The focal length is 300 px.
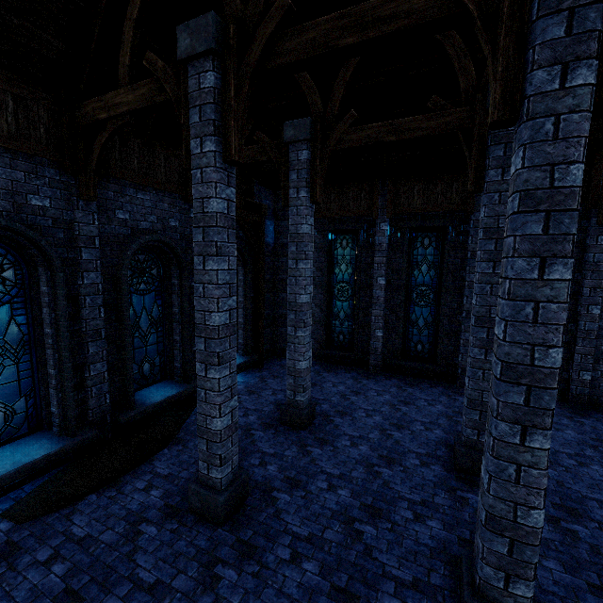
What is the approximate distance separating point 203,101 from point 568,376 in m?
11.9

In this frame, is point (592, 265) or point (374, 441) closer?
point (374, 441)

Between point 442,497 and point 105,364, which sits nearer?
point 442,497

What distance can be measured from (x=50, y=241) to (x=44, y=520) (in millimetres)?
4697

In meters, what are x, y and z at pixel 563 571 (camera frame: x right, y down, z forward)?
(3.57, 3.67, 4.10)

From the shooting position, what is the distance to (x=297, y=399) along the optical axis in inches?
296

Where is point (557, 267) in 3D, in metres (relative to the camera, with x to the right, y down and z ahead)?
(2.31, -0.31, 2.72)

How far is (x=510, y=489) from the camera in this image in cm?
304

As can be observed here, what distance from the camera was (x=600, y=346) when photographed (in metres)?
8.65

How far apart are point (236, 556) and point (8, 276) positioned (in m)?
6.04

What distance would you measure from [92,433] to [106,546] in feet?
8.15

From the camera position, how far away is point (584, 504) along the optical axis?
5273mm

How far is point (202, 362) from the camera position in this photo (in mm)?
4621

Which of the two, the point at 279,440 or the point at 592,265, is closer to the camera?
the point at 279,440

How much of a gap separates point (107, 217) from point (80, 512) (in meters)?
5.54

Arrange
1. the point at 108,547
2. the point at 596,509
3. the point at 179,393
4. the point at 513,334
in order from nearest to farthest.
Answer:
the point at 513,334
the point at 108,547
the point at 596,509
the point at 179,393

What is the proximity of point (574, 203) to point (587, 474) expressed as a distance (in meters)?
6.44

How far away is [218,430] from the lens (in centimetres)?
462

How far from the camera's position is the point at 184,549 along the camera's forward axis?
4.32m

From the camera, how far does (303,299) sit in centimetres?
718

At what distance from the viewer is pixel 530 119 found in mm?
2703

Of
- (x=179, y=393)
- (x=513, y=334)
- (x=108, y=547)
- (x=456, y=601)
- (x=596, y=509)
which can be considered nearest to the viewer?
(x=513, y=334)

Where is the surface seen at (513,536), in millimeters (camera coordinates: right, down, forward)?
(2158, 2398, 3076)
